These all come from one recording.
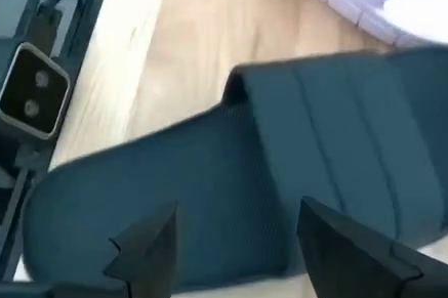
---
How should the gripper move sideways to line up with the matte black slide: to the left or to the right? right
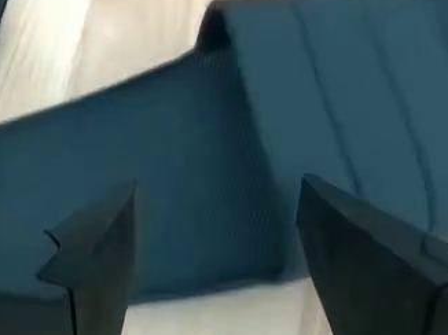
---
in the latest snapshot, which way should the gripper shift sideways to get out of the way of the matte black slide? left
